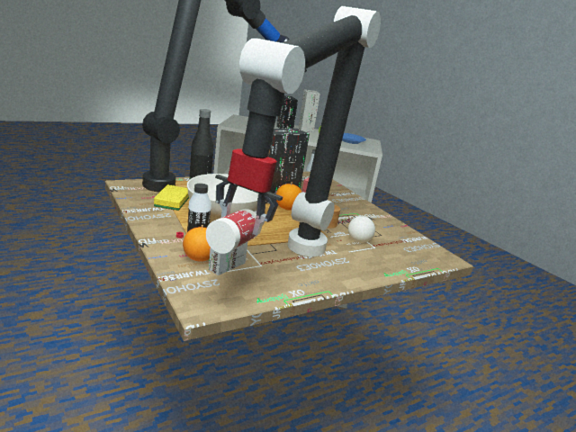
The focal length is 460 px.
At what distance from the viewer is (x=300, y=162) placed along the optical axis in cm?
129.7

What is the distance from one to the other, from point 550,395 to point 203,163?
1.918 meters

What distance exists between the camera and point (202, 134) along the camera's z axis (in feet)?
4.000

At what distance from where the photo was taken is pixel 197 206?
983mm

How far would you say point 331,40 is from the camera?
2.582 ft

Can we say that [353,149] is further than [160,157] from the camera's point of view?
Yes

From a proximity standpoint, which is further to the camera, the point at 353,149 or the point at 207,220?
the point at 353,149

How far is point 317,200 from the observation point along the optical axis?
3.296 ft

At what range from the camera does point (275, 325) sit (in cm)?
227.6

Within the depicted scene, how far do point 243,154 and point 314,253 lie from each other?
382 mm

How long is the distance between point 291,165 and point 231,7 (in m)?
0.489

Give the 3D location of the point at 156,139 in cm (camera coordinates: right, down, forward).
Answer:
(-34.8, -20.3, 121.3)

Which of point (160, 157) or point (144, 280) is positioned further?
point (144, 280)

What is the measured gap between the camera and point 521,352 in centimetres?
236.6

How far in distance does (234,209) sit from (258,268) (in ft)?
0.557

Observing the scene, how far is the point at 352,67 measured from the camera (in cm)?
92.5

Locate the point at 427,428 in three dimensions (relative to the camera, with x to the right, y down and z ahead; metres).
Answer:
(0.549, 0.840, 1.815)
